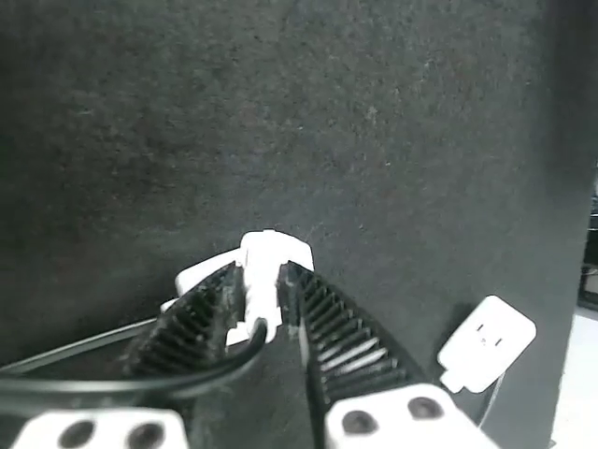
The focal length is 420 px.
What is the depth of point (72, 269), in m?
0.140
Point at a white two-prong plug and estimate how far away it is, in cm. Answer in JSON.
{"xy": [272, 249], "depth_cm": 13.6}
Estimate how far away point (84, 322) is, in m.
0.145
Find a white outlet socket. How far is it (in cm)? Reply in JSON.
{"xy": [486, 343], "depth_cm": 23.4}
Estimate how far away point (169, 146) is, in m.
0.151
